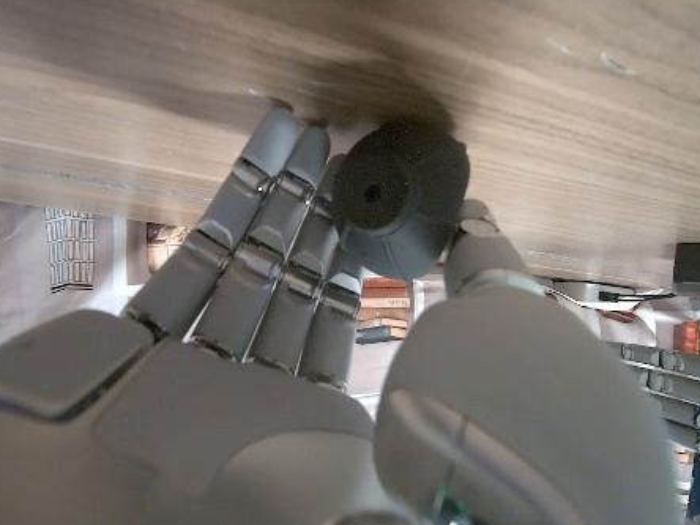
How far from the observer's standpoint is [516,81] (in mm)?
109

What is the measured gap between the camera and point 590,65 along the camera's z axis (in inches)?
3.97

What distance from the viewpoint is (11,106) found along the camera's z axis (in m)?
0.15

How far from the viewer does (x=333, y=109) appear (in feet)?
0.43

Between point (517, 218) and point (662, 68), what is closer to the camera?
point (662, 68)

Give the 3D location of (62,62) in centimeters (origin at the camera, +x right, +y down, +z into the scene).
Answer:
(-9.7, -6.2, 11.0)

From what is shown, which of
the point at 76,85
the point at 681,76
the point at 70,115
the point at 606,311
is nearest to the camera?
the point at 681,76

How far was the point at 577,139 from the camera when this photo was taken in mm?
144

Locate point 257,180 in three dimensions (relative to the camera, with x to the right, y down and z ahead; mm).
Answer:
(-32, -26, 118)

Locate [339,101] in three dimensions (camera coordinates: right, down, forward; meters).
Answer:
(-0.004, -0.052, 0.125)

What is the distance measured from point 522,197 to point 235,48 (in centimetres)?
18.5

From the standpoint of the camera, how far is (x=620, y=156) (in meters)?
0.16

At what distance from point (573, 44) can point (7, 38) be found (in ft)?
0.53

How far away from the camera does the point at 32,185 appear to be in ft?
1.03

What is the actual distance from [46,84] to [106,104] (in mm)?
20

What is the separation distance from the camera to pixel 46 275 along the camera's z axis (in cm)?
48.0

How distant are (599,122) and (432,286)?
0.56 m

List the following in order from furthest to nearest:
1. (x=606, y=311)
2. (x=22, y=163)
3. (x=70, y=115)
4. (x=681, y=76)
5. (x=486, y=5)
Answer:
(x=606, y=311) → (x=22, y=163) → (x=70, y=115) → (x=681, y=76) → (x=486, y=5)

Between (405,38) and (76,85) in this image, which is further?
(76,85)

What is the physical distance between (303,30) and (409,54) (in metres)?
0.03

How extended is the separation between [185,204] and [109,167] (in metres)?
0.10

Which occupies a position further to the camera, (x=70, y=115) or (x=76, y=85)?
(x=70, y=115)

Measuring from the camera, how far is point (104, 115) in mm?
148
